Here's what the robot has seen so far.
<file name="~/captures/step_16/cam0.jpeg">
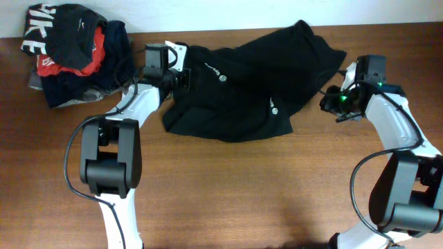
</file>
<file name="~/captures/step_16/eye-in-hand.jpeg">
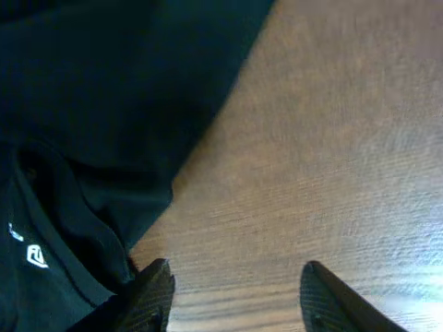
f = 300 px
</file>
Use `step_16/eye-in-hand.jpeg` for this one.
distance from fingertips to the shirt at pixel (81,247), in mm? 134 mm
